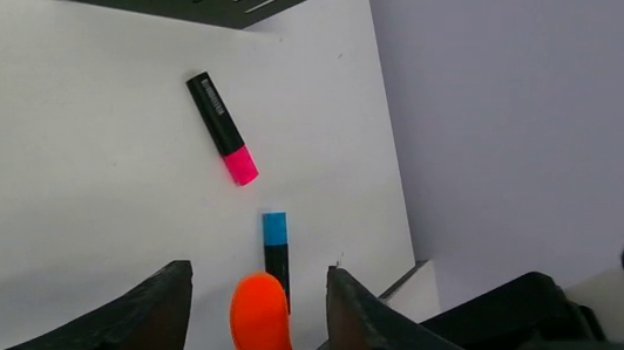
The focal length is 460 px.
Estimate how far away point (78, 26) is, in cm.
32.0
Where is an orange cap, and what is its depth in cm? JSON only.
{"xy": [260, 335], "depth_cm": 12.7}
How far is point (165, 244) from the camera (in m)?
0.36
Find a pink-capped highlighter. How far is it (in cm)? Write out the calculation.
Pixel: (222, 129)
Endpoints: (196, 76), (249, 183)
Size in pixels = √((249 − 196)² + (183 − 76)²) = 119 px
Real size ≈ 10.4 cm
Distance from the camera = focal length × real size / size in pixels = 460 × 10.4 / 119 = 40.2 cm
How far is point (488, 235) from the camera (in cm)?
71.7
